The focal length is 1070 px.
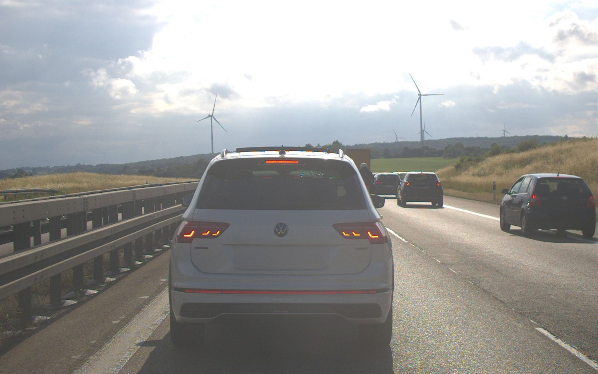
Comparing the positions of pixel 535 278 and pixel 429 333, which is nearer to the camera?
pixel 429 333

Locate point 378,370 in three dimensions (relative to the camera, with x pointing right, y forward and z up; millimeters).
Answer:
(611, 8040, -1397)

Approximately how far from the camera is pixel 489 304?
464 inches

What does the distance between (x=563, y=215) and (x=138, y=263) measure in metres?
10.3

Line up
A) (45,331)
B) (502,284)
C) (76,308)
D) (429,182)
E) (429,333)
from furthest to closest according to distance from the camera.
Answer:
(429,182)
(502,284)
(76,308)
(45,331)
(429,333)

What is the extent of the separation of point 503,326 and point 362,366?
8.28ft

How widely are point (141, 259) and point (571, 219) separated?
33.5ft

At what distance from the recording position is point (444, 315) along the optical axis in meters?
10.9

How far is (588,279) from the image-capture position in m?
14.7

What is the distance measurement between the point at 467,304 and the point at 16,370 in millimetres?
5444

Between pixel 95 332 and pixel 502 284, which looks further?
pixel 502 284

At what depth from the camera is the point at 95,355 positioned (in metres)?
8.65

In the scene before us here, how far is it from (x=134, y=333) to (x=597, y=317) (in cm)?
470

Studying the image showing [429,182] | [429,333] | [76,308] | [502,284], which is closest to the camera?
[429,333]

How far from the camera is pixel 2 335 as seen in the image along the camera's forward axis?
9.35 meters

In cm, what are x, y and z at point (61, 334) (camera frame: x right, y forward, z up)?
(-219, 993, -140)

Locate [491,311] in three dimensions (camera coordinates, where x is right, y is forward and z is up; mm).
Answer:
(2046, 11211, -1341)

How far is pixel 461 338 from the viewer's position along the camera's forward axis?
9.59 metres

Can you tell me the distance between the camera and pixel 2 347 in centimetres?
922

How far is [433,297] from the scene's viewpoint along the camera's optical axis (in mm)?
12553

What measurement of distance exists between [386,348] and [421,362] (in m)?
0.50

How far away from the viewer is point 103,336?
9.59m

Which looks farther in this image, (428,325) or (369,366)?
(428,325)
